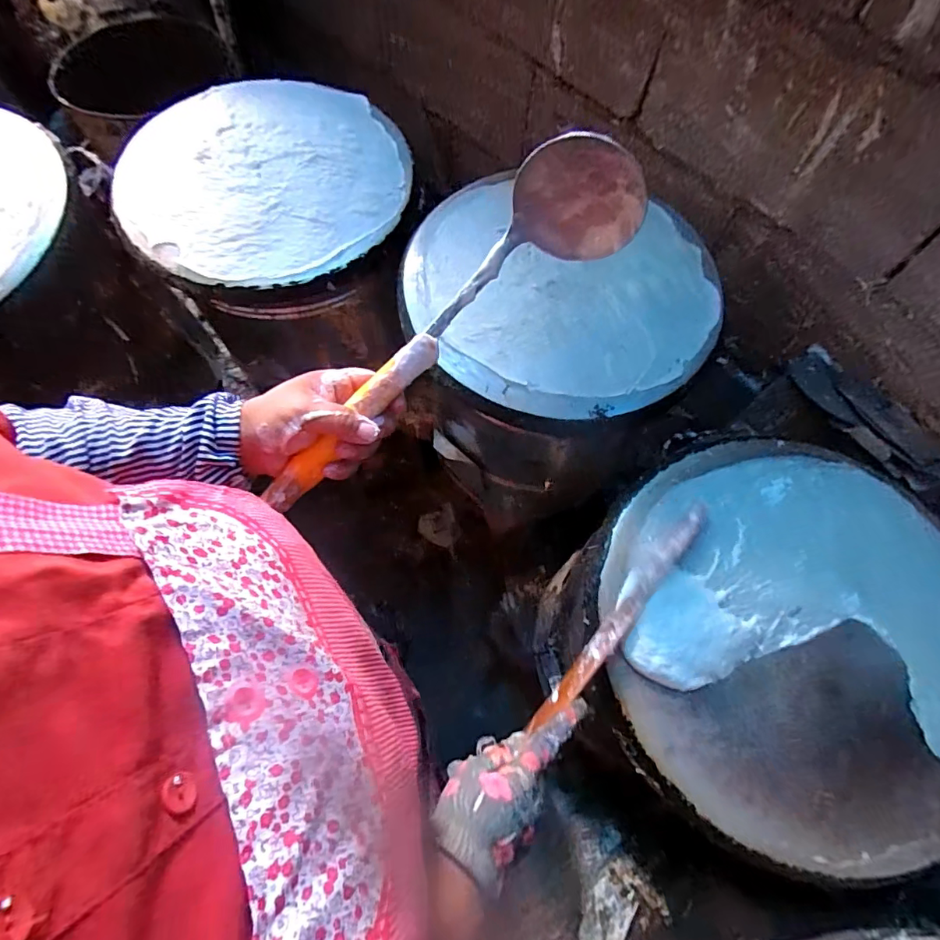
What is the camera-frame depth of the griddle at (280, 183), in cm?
63.6
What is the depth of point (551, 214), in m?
0.320
